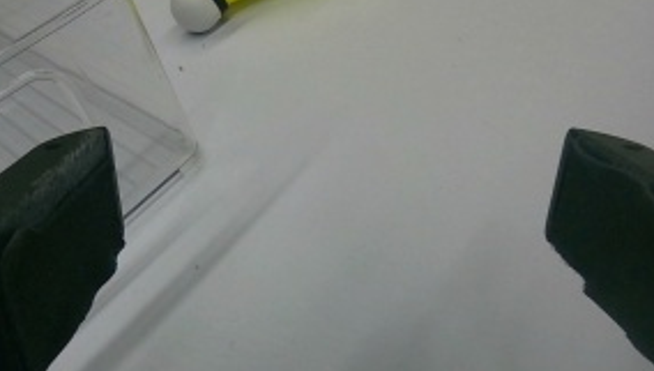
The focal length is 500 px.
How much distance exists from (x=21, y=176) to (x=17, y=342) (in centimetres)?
2.6

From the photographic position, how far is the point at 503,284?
147 millimetres

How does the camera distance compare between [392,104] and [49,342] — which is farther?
[392,104]

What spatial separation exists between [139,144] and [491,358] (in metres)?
0.135

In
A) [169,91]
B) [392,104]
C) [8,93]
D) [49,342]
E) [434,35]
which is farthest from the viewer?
[434,35]

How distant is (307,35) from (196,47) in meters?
0.059

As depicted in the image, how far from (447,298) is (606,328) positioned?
40 mm

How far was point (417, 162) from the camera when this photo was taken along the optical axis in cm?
18.3

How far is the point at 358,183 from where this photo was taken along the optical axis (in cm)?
18.0

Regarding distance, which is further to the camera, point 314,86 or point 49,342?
point 314,86

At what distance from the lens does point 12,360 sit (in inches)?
2.56

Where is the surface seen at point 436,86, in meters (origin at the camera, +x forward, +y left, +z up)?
(0.208, -0.045, 0.041)

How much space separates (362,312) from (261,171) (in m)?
0.070

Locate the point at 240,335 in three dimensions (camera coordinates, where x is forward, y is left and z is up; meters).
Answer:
(0.148, 0.026, -0.044)

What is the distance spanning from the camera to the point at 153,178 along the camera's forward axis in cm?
19.4

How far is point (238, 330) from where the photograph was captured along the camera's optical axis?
14.9cm

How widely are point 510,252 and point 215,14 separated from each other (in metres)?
0.185

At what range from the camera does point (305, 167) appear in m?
0.190

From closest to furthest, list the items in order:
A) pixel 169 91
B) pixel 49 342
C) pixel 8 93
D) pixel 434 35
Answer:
1. pixel 49 342
2. pixel 8 93
3. pixel 169 91
4. pixel 434 35

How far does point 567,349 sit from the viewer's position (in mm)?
133

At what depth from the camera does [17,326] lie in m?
0.065

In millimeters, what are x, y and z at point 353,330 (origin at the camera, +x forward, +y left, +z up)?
(144, -7, -41)
